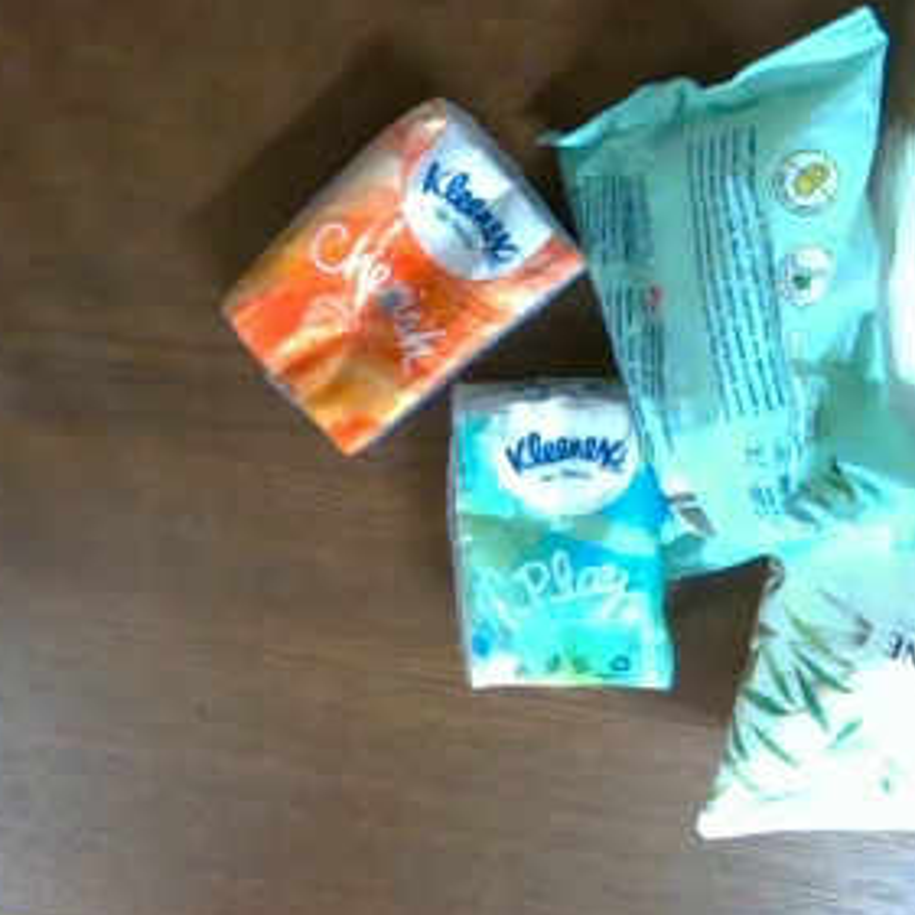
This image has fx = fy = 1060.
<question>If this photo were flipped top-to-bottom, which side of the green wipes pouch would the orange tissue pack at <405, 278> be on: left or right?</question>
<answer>left</answer>
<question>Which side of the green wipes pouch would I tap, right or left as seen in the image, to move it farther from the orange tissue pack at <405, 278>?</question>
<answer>left</answer>
